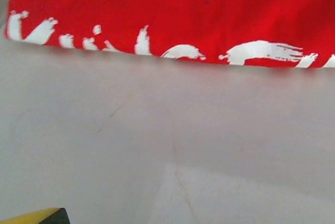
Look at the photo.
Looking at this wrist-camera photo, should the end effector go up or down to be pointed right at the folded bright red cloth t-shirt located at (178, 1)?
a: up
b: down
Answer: a
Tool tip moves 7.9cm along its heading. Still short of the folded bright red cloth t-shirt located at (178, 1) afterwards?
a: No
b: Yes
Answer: b
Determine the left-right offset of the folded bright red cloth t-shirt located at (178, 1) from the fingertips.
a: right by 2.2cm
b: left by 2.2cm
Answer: b
